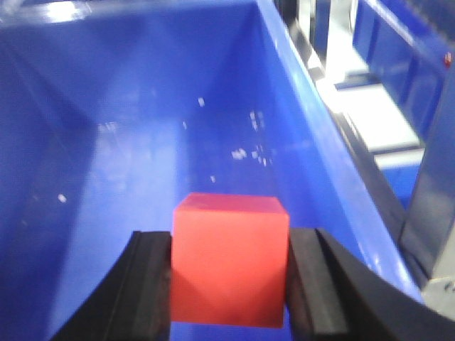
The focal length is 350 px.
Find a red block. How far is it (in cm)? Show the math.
Pixel: (229, 238)
Opposite edges: (225, 324), (232, 195)
Span in pixels = √((232 - 225)² + (324 - 195)²) = 129 px
True span ≈ 4.0 cm
Distance from the camera = focal length · true span / span in pixels = 350 · 4.0 / 129 = 10.9 cm
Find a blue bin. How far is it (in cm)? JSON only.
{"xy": [138, 106], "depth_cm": 52.1}
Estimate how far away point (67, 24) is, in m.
0.437
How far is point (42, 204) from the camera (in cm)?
43.7
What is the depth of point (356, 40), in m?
0.954
